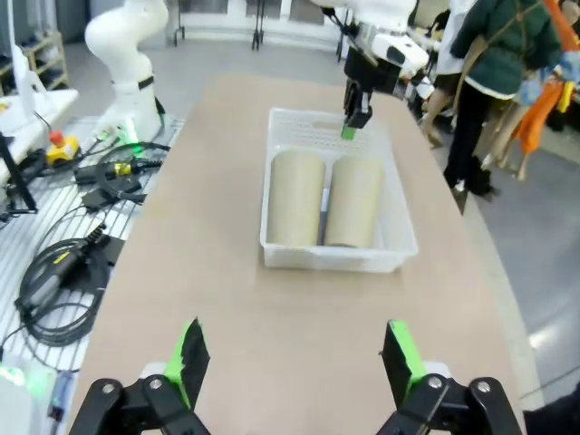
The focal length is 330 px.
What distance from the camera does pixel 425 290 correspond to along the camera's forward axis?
469mm

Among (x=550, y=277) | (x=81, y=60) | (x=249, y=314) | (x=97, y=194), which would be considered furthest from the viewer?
(x=81, y=60)

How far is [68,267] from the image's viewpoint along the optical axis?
0.520m

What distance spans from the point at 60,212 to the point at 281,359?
63.7 cm

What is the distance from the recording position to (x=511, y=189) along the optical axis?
7.200ft

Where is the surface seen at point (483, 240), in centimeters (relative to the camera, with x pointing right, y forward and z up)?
(117.2, 177.8, -6.2)

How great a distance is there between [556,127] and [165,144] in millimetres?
4810

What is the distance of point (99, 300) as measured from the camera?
1.725 ft

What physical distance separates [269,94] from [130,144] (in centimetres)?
39.4

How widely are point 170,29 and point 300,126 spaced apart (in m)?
3.490

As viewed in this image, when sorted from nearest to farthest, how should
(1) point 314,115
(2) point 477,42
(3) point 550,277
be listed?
(1) point 314,115 → (2) point 477,42 → (3) point 550,277

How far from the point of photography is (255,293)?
0.434 metres

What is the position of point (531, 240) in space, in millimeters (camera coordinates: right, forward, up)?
(1650, 1845, -69)

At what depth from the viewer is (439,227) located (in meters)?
0.564

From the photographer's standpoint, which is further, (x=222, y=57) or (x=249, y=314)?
(x=222, y=57)

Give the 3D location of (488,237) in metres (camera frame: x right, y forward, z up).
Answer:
(1.221, 1.798, -0.046)

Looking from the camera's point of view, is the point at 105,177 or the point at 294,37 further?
the point at 294,37

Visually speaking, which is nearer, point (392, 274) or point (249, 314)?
point (249, 314)

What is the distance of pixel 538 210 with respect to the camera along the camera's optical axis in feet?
6.833

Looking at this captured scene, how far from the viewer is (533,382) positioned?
1179 millimetres

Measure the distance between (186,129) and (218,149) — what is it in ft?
0.355

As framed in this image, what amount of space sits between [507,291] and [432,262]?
4.747 feet

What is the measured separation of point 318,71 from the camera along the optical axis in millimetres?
3019
